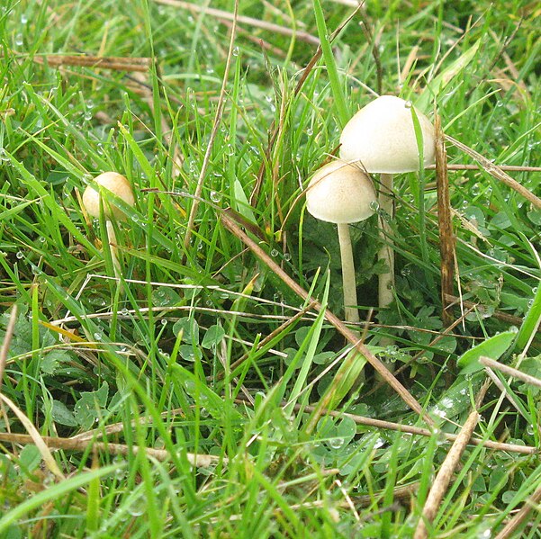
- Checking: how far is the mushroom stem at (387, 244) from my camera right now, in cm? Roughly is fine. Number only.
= 30
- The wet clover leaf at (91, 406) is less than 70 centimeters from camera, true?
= Yep.
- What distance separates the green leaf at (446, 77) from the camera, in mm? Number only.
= 386
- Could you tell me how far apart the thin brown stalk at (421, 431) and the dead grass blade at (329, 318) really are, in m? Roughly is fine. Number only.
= 0.04
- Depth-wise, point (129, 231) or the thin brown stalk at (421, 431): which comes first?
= thin brown stalk at (421, 431)
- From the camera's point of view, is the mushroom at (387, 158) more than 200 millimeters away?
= Yep.
